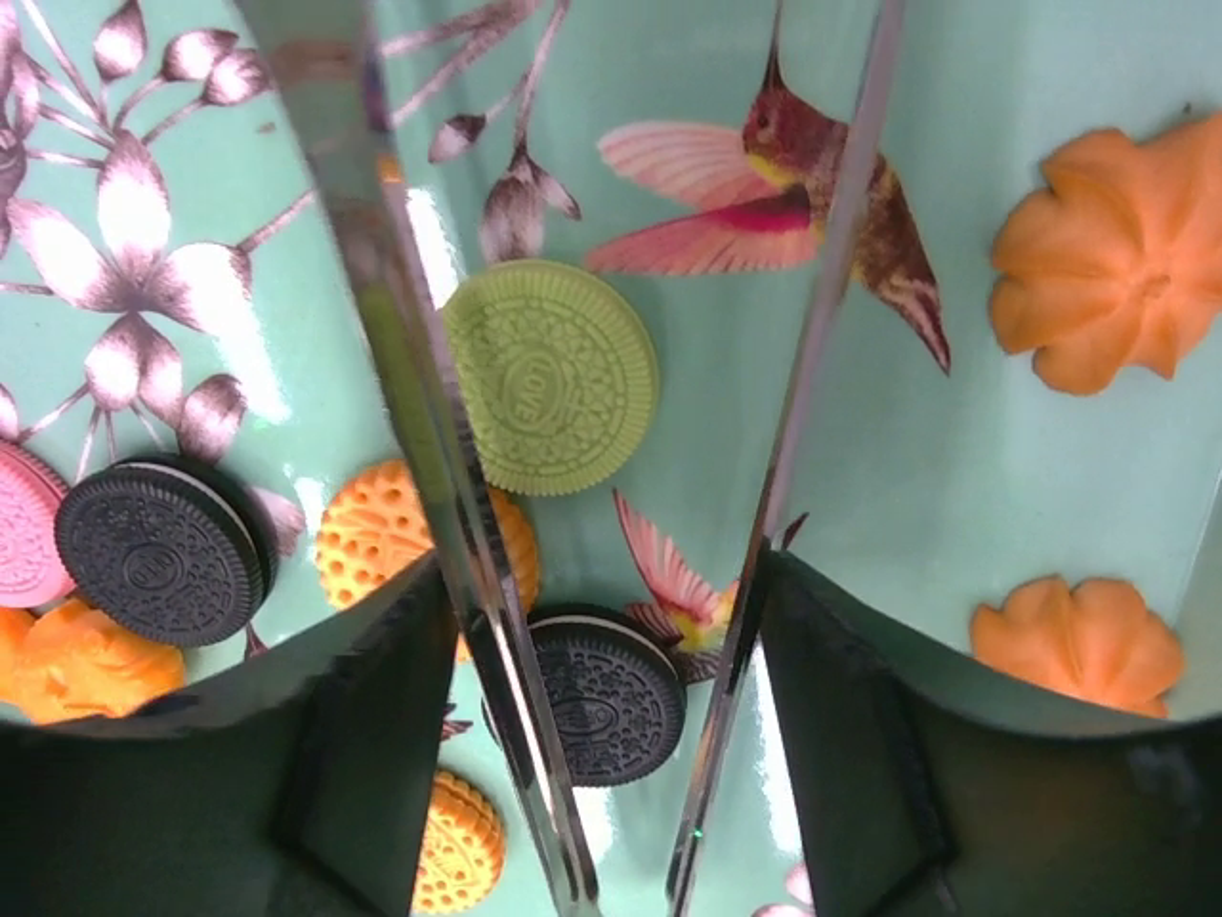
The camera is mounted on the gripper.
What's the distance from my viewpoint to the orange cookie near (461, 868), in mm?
195 millimeters
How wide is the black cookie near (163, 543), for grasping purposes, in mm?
44 millimeters
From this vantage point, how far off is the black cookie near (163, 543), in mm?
158 millimeters
